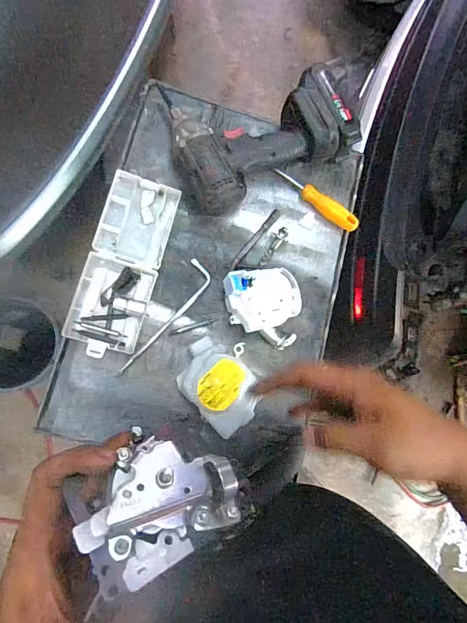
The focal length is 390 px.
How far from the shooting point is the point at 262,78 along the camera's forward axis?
64.01 inches

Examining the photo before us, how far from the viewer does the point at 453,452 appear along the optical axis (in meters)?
0.283

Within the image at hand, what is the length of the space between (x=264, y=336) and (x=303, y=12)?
1.755 metres

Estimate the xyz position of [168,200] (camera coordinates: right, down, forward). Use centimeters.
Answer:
(-8.6, -14.6, 51.7)

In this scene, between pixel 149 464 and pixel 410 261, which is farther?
pixel 410 261

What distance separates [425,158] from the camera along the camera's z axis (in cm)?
100.4

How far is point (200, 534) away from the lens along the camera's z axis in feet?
0.790

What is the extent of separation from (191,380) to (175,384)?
29 millimetres

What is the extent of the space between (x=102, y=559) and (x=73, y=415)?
0.888 feet

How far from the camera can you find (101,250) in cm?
48.3

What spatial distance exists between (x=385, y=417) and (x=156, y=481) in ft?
0.557

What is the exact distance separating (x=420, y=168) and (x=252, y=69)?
955mm

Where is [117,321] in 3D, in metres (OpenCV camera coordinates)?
(-0.144, 0.013, 0.486)

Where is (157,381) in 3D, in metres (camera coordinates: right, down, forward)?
(-0.095, 0.088, 0.491)

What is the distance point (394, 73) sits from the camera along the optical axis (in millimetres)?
1115

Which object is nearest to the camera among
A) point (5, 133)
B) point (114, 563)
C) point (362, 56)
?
point (114, 563)

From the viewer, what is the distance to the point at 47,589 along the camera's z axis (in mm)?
234

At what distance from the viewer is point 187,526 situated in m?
0.240

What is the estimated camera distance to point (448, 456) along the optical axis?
282 mm

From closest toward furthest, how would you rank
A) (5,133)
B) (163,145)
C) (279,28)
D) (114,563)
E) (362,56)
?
(114,563) < (163,145) < (5,133) < (362,56) < (279,28)

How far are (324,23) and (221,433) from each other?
1820mm

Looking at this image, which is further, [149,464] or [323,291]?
[323,291]
